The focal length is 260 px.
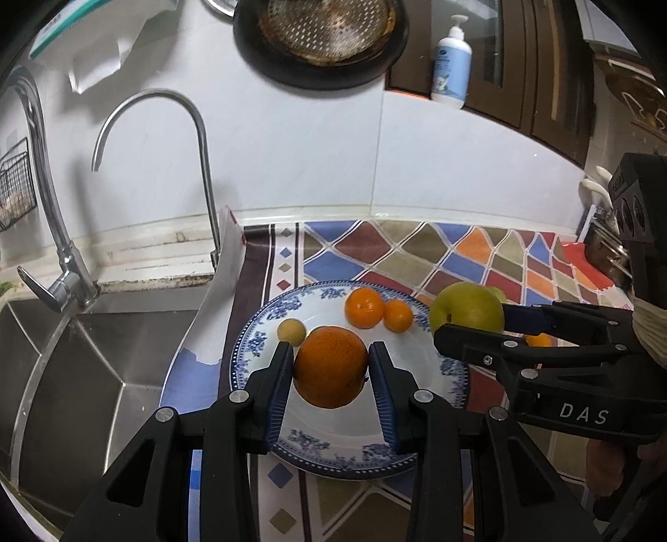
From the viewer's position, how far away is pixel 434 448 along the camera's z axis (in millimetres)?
54

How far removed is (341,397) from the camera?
0.110m

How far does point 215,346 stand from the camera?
0.240m

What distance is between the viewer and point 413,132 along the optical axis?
12.92 inches

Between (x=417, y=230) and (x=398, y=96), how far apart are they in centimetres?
21.9

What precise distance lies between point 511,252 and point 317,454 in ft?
1.689

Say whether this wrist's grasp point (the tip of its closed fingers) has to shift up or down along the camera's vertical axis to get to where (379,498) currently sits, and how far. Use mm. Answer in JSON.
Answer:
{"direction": "down", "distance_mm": 119}

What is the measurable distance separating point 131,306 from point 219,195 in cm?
21.4

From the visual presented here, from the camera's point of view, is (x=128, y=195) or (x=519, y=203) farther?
(x=519, y=203)

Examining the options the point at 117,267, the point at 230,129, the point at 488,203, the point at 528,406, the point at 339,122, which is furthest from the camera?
the point at 488,203

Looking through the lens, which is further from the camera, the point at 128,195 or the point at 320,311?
the point at 128,195

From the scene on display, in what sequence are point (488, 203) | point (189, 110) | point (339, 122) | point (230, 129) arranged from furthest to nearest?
point (488, 203)
point (339, 122)
point (230, 129)
point (189, 110)

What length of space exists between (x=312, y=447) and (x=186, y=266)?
12.57 inches

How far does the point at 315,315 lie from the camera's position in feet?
0.900

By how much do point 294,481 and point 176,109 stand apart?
0.440 metres

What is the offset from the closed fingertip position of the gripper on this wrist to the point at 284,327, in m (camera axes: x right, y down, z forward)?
(-0.043, 0.006, 0.105)

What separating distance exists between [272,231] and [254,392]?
303mm

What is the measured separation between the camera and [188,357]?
8.53 inches

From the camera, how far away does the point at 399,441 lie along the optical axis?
0.064m

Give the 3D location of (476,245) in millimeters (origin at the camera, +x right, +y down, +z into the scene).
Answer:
(275, -71, 422)

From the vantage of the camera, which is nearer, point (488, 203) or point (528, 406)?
point (528, 406)

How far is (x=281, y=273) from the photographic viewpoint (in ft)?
1.117

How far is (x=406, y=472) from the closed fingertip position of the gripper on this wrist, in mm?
123

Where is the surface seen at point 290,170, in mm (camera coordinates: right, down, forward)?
(-58, -163, 343)

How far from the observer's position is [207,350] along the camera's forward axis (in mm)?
234

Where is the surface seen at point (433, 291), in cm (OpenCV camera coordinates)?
(13.9, 1.1, 32.7)

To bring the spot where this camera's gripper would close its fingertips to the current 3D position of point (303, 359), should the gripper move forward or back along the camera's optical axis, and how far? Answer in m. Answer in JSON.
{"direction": "back", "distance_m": 0.018}
